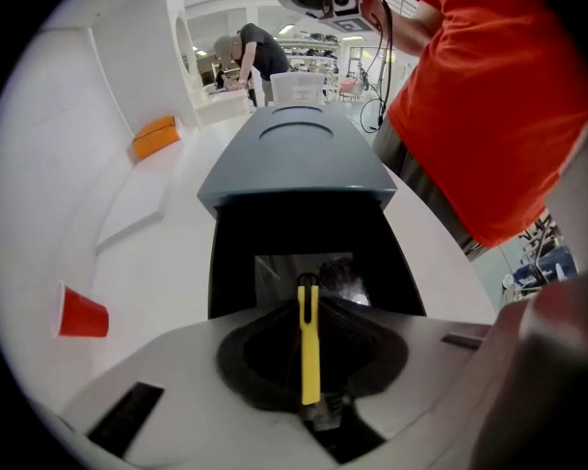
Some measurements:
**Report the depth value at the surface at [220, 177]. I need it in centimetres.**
I'd say 11 cm.

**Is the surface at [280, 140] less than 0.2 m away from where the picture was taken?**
Yes.

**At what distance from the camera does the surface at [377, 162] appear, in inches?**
That's 4 in.

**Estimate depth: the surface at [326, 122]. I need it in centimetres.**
Approximately 15 cm.

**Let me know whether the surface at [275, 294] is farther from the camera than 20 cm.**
No.

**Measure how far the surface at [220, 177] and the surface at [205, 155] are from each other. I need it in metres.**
The distance is about 0.26 m.

